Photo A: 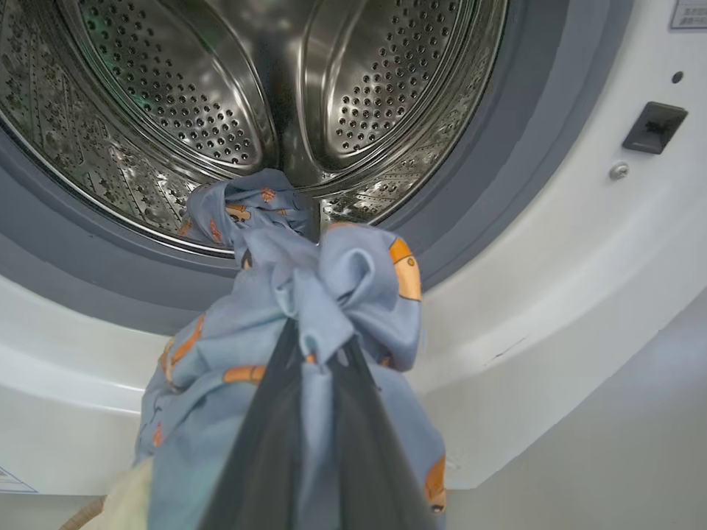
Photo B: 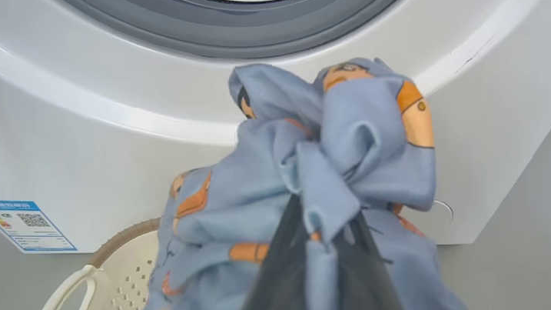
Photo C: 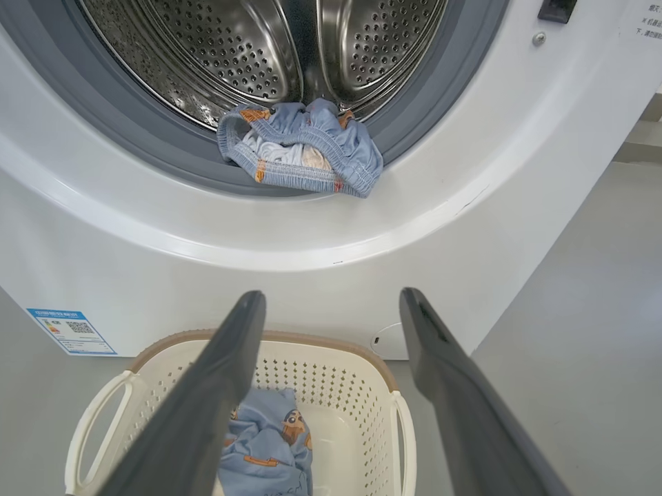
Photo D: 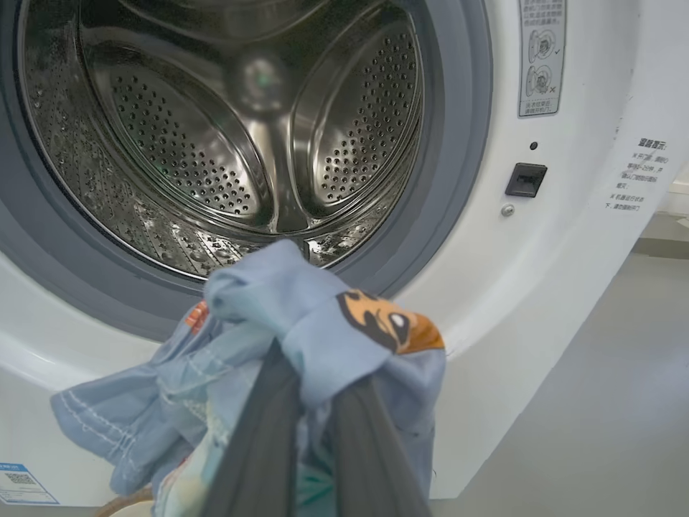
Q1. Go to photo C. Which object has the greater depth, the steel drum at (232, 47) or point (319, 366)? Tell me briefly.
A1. Probably the steel drum at (232, 47).

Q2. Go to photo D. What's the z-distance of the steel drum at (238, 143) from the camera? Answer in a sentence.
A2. I'd estimate 51.9 centimetres.

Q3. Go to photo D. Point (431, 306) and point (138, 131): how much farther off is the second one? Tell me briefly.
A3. Estimated 21.9 centimetres.

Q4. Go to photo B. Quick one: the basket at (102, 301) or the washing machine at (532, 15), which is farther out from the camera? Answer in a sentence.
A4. I think the basket.

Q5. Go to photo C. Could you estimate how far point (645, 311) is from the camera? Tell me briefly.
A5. Roughly 58.5 centimetres from the viewpoint.

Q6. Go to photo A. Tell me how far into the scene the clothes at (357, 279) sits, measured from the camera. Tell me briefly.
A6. Close to 9.7 centimetres.

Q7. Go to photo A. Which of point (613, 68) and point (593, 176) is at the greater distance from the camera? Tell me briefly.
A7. Farther: point (593, 176)

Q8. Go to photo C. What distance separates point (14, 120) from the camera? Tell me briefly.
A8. About 23.4 centimetres from the camera.

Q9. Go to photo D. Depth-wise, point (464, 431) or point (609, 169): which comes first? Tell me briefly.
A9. Point (609, 169), by the look of it.

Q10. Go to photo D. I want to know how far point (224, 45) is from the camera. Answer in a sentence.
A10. The depth is 44.1 centimetres.

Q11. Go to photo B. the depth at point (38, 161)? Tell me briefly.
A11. 34.9 centimetres.

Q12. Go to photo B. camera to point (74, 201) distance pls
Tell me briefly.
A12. Close to 39.4 centimetres.

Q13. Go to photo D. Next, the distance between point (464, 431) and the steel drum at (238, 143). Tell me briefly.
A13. Roughly 47.2 centimetres.

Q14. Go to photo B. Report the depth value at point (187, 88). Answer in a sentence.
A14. The camera is 30.8 centimetres from point (187, 88).

